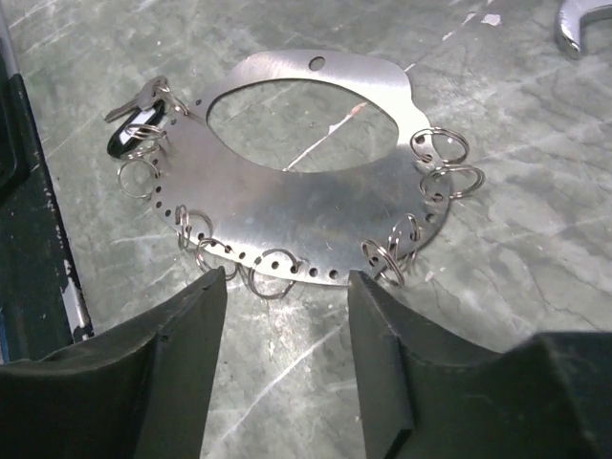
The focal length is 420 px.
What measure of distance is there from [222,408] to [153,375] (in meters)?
0.119

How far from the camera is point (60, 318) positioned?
0.788ft

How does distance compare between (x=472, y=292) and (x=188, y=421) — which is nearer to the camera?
(x=188, y=421)

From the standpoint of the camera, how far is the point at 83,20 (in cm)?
33.0

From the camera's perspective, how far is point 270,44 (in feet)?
0.771

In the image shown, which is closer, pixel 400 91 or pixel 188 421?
pixel 188 421

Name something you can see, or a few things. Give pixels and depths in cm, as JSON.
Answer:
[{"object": "black fob", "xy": [135, 129], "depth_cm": 25.9}]

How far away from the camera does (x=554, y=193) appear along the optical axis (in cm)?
15.3

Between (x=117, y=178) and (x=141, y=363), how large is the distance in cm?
21.2

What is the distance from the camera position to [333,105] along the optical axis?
205mm

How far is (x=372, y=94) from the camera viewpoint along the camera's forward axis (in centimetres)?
19.7

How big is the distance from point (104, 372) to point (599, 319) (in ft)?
0.486

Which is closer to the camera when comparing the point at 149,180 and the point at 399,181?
the point at 399,181

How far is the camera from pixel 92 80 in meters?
0.300

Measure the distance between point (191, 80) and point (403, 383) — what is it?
235mm

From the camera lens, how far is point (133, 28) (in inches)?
11.68

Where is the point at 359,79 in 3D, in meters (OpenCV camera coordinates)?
(0.026, -0.073, 0.203)

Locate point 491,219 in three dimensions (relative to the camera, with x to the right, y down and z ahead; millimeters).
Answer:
(71, -4, 160)
